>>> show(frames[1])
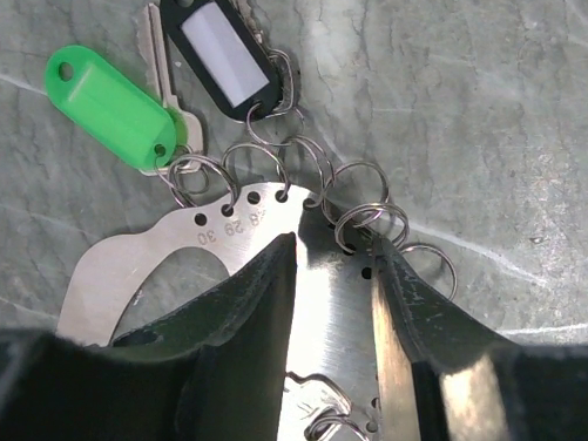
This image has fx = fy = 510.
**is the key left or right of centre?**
left

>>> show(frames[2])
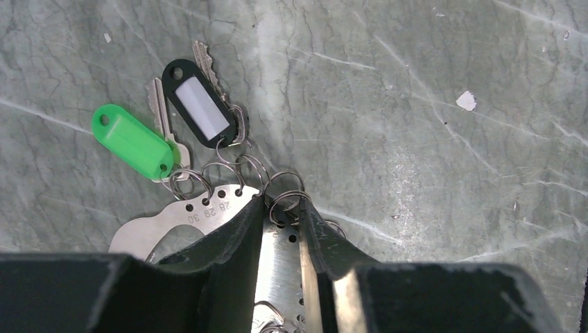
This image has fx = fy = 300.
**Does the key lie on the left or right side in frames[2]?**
left

